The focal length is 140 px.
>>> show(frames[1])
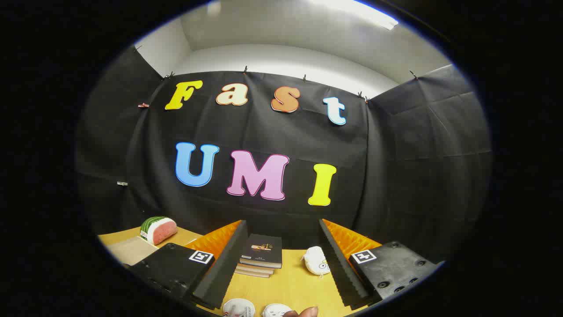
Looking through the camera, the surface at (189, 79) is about 82.4 cm away.
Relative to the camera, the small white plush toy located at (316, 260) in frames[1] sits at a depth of 44.7 cm.
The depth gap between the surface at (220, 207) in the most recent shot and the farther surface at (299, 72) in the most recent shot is 30.0 cm.
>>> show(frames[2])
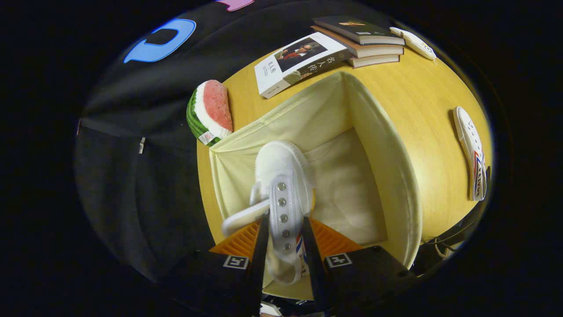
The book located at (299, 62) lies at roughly 26.4 cm from the camera.
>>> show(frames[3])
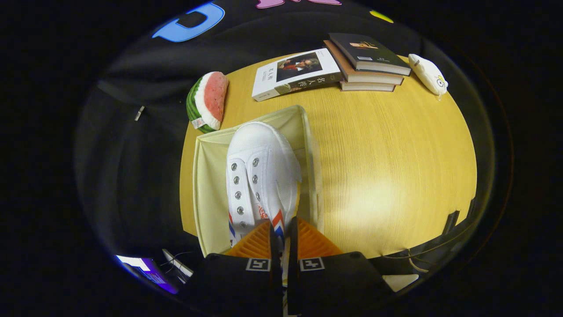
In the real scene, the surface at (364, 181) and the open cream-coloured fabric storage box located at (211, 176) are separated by 31.9 cm, point to point.
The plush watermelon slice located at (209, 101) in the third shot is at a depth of 37.8 cm.
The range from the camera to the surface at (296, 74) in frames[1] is 107.3 cm.
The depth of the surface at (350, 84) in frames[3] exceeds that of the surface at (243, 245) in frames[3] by 20.9 cm.
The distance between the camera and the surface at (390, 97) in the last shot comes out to 28.5 cm.
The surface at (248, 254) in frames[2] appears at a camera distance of 7.7 cm.
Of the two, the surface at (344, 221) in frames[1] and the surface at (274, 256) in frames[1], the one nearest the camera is the surface at (274, 256) in frames[1].
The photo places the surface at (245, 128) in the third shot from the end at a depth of 86.7 cm.
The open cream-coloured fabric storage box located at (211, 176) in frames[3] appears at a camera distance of 24.8 cm.
